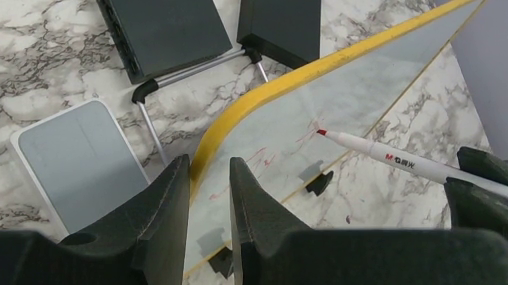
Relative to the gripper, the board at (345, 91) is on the right.
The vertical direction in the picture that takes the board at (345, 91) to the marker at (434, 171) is down.
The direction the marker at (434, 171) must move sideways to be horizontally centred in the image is left.
